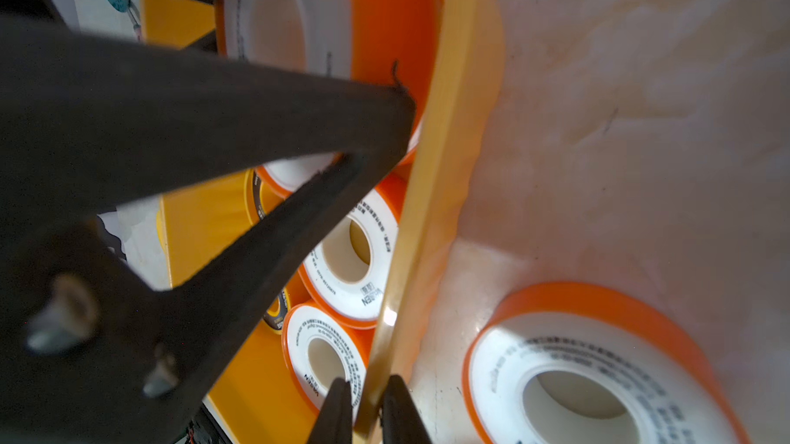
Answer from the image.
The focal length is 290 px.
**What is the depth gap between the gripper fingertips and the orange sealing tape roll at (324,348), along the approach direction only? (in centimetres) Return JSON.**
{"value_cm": 6.4}

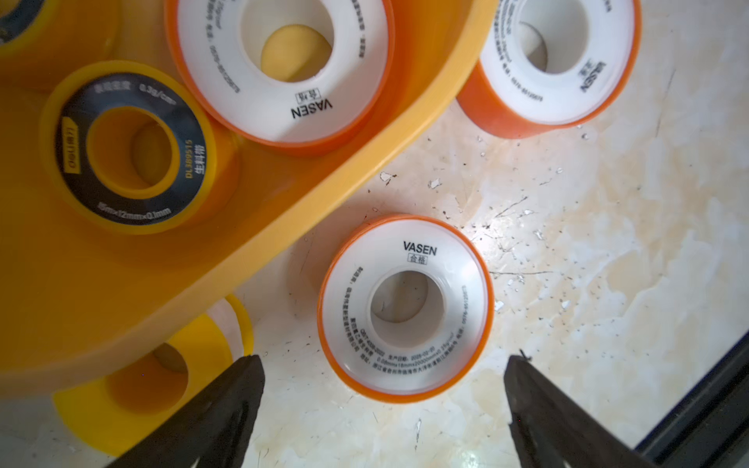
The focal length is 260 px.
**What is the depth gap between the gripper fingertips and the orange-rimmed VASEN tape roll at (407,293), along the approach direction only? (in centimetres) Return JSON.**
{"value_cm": 3.7}

